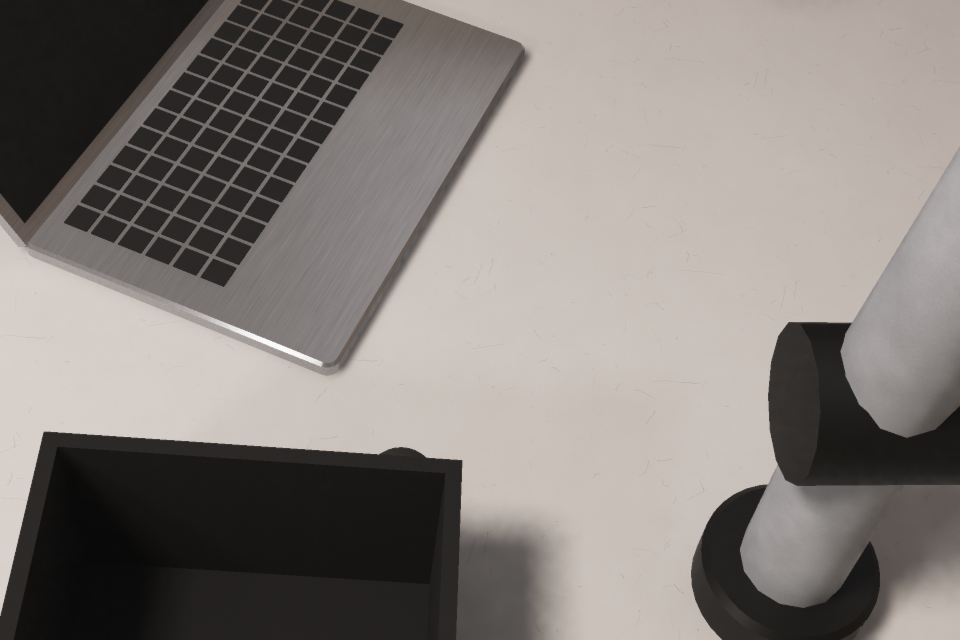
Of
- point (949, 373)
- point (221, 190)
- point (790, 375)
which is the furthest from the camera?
point (221, 190)

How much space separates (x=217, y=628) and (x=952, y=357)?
0.406 m

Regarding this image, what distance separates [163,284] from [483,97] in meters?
0.263

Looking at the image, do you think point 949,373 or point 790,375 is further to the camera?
point 790,375

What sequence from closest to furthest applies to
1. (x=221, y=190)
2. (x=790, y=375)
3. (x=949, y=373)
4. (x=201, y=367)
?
(x=949, y=373), (x=790, y=375), (x=201, y=367), (x=221, y=190)

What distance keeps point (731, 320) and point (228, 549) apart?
352 mm

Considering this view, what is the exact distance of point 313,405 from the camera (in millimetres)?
879

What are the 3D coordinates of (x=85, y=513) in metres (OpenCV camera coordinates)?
(-0.200, 0.098, 0.760)

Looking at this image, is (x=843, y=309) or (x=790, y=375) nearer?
(x=790, y=375)

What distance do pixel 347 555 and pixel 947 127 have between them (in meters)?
0.555

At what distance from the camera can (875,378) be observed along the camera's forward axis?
0.628 m

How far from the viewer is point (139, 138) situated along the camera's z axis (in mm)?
974

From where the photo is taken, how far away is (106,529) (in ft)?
2.537

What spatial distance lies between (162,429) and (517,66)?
373mm

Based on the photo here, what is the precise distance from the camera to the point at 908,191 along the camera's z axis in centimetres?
102.7

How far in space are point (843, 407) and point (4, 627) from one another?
376mm

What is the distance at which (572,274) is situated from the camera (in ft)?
3.136

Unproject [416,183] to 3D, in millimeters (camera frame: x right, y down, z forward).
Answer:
(-41, -89, 974)

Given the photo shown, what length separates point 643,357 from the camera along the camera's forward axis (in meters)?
0.922

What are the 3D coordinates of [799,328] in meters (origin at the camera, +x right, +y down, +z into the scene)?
(0.143, 0.004, 0.673)

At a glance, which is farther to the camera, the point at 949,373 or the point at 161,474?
the point at 161,474

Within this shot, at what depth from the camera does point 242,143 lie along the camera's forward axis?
979mm

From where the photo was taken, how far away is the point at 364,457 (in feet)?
2.367
